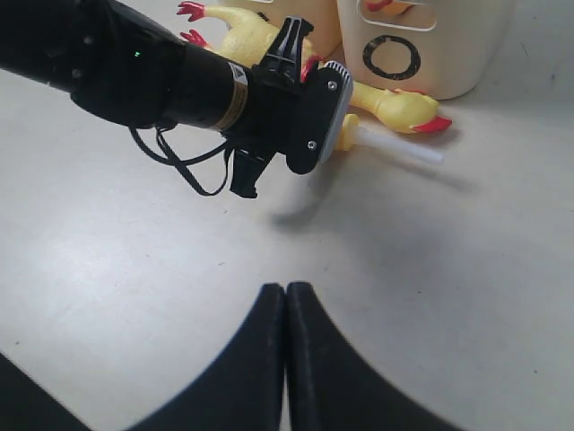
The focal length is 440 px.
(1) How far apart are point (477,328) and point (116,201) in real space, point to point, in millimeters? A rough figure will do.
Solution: 378
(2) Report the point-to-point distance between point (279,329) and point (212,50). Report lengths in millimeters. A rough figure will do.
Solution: 562
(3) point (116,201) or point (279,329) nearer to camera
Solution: point (279,329)
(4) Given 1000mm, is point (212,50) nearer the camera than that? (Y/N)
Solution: Y
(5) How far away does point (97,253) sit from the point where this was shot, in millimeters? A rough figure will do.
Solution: 450
